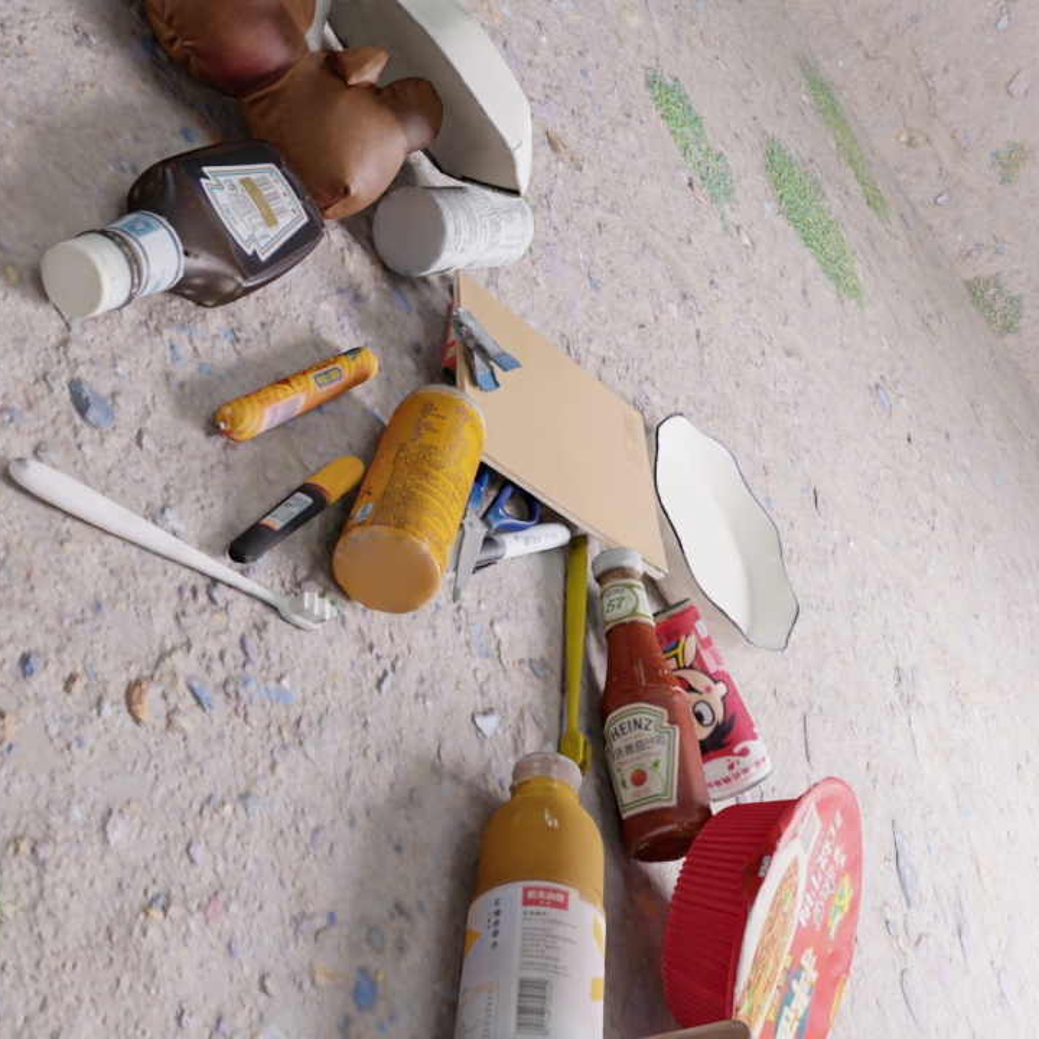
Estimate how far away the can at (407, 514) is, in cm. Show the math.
Opposite edges: (459, 390), (372, 610)
True size across the view ≈ 13.1 cm
Size in pixels = √((459 − 372)² + (610 − 390)²) = 237 px
Focal length ≈ 1320 px
Distance = focal length × true size / size in pixels = 1320 × 13.1 / 237 = 73.0 cm
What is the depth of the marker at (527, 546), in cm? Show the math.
Opposite edges: (476, 558), (571, 530)
True size across the view ≈ 6.3 cm
Size in pixels = √((571 − 476)² + (558 − 530)²) = 99 px
Distance = focal length × true size / size in pixels = 1320 × 6.3 / 99 = 84.0 cm
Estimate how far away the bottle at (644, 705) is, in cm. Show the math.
Opposite edges: (610, 548), (672, 862)
True size across the view ≈ 20.5 cm
Size in pixels = √((672 − 610)² + (862 − 548)²) = 320 px
Distance = focal length × true size / size in pixels = 1320 × 20.5 / 320 = 84.6 cm
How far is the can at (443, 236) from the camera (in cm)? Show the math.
Opposite edges: (370, 230), (535, 230)
True size across the view ≈ 11.4 cm
Size in pixels = 535 − 370 = 165 px
Distance = focal length × true size / size in pixels = 1320 × 11.4 / 165 = 91.2 cm
